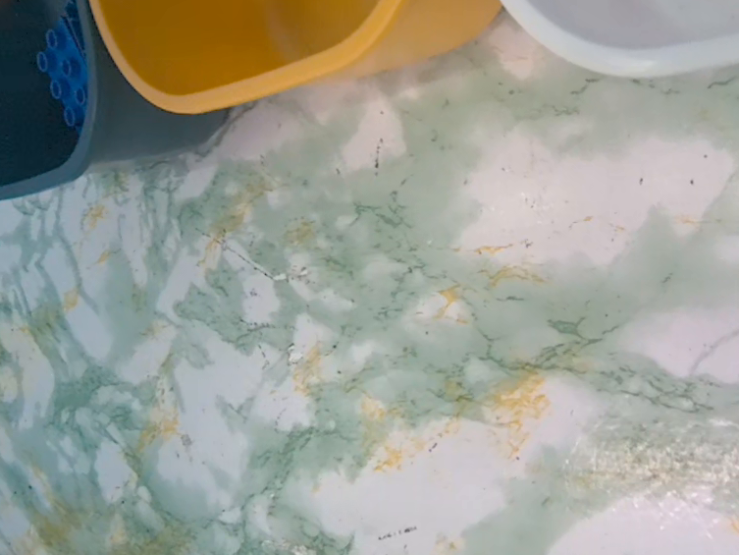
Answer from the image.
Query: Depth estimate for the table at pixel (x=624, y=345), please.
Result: It's 21.7 cm away.
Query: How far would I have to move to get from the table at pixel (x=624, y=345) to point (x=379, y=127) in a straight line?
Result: It comes to 13.3 cm.
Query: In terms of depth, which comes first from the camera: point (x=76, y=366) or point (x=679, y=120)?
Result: Point (x=679, y=120) sits closer.
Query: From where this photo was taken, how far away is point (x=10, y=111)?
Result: I'd say 42.1 cm.
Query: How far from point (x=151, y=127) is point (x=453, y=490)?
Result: ~19.2 cm
